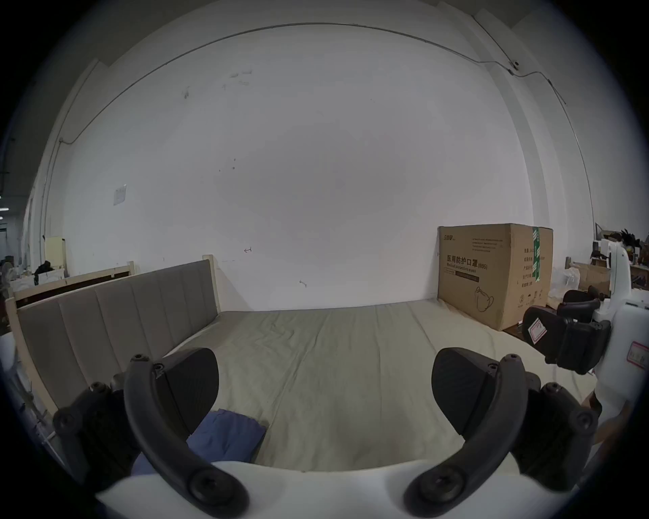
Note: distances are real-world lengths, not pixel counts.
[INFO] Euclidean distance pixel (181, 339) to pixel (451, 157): 1.968 m
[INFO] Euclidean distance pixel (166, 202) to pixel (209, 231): 0.484 m
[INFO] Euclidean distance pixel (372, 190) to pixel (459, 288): 0.800 m
